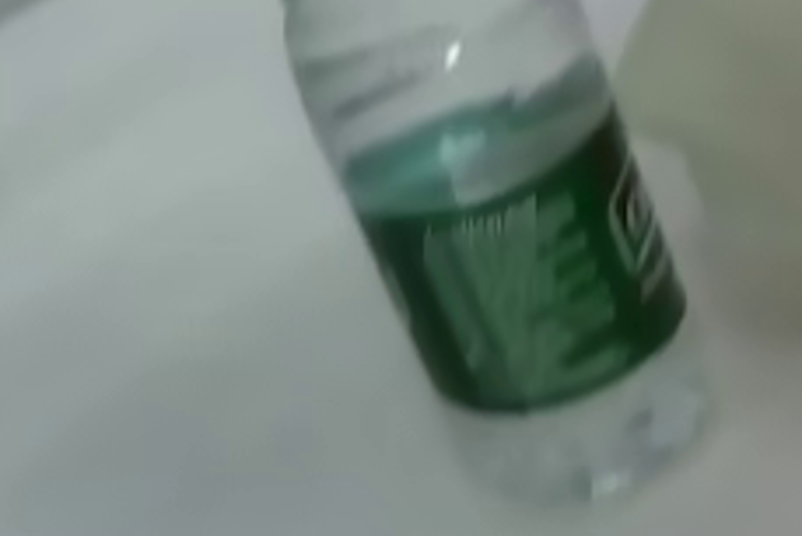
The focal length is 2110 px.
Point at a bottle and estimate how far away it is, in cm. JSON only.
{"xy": [436, 33], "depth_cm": 41.5}
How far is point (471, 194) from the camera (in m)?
0.424
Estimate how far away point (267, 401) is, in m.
0.556
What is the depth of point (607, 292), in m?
0.436
